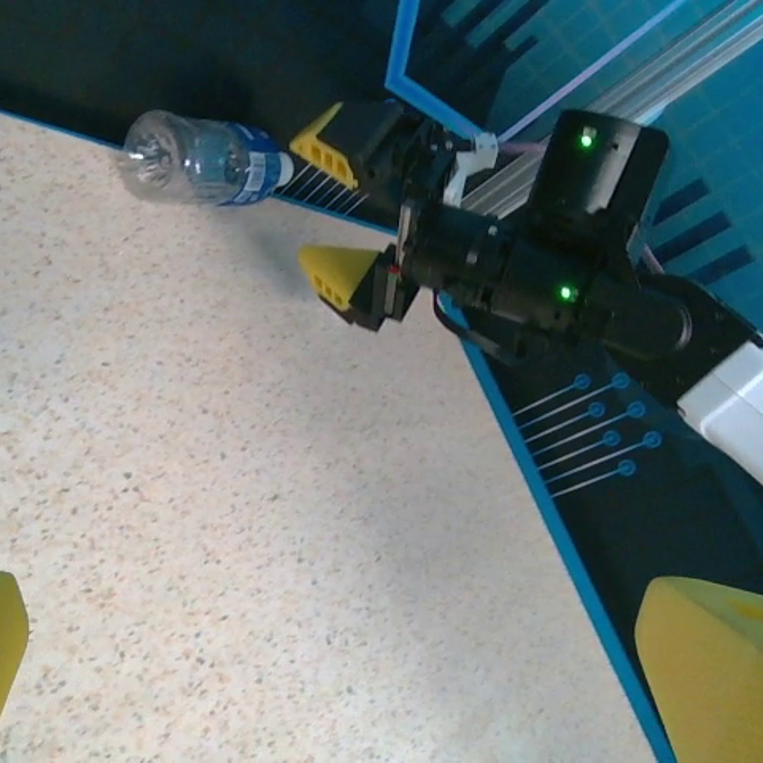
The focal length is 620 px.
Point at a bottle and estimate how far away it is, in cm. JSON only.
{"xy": [182, 159], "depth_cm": 44.5}
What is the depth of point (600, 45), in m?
0.599
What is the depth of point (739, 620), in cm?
7.4
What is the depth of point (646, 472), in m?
0.690
